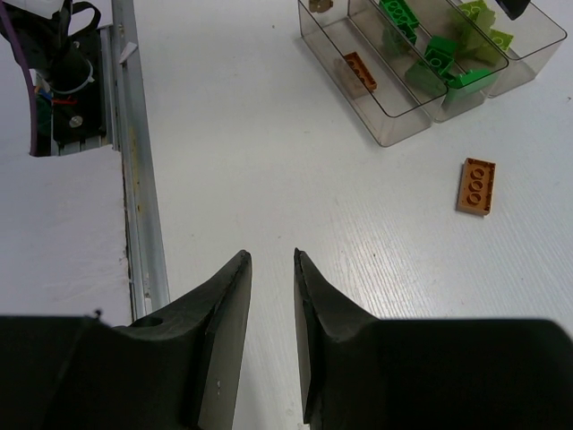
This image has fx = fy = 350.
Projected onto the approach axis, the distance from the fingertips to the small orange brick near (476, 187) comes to 19.8 centimetres.
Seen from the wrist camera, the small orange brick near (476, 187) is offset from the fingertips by 22.0 centimetres to the right.
